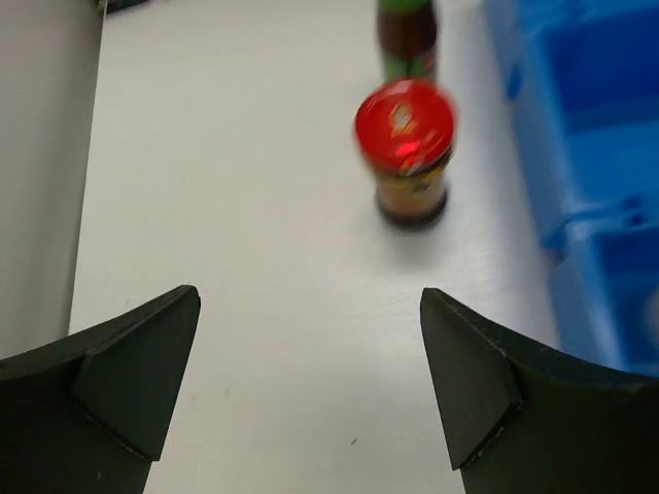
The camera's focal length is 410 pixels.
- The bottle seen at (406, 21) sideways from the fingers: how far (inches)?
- 2.7 in to the right
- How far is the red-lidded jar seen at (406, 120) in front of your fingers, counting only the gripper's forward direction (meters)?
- roughly 0.149 m
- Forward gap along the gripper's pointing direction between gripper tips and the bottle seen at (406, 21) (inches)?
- roughly 9.7 in
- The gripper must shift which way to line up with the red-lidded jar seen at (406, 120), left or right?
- right
